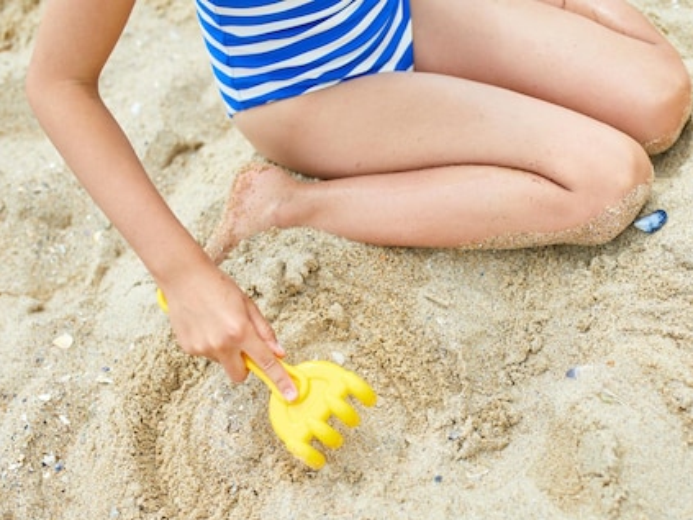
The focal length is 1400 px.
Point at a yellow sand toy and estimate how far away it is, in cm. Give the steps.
Pixel: (312, 404)
Endpoints: (158, 301), (353, 427)
Apparent span = sqrt((353 - 158)^2 + (427 - 301)^2) = 232 px
Actual span ≈ 18.0 cm
Distance = focal length * actual span / apparent span = 1400 * 18.0 / 232 = 108.6 cm
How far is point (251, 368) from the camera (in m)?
1.08
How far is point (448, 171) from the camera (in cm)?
122.3
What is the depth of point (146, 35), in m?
1.53
